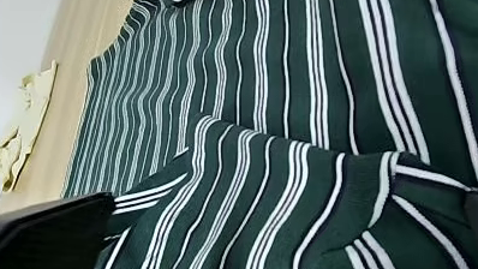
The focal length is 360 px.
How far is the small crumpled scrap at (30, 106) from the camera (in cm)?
64.1
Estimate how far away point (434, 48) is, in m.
0.123
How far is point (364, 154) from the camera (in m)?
0.131
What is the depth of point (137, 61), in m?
0.357
